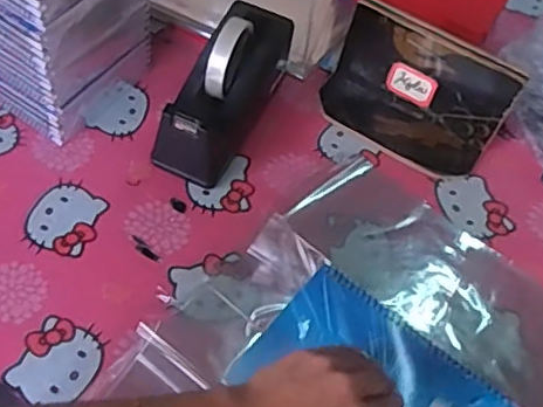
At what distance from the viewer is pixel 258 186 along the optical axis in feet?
2.428

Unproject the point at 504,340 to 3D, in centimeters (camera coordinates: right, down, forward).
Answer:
(22.5, 13.3, 68.0)

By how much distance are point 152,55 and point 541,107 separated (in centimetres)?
45.8

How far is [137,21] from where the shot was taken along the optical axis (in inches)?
28.71

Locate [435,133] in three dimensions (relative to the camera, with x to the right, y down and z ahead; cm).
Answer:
(19.1, -8.2, 80.7)

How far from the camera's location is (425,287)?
0.703 meters

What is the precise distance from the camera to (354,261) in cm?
70.6

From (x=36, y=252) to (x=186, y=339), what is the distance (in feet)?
0.577

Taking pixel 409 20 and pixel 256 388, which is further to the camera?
pixel 409 20

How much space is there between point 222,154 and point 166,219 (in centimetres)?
9.3

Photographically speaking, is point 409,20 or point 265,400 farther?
point 409,20

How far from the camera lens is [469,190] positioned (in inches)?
30.53

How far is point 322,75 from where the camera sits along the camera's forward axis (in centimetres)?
86.1

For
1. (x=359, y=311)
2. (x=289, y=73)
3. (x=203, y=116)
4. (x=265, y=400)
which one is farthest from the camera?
(x=289, y=73)

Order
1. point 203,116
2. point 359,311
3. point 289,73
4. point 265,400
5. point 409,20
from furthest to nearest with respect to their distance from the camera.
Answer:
point 289,73, point 409,20, point 203,116, point 359,311, point 265,400

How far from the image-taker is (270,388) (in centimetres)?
47.4

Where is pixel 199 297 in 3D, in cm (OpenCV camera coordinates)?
(-7.2, 9.1, 65.8)

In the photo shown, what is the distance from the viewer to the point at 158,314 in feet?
2.094

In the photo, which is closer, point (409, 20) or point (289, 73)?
point (409, 20)

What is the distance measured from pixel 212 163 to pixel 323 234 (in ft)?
0.455

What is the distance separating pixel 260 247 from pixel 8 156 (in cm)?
29.7

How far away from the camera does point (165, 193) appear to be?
28.28 inches

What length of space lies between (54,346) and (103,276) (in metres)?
0.082
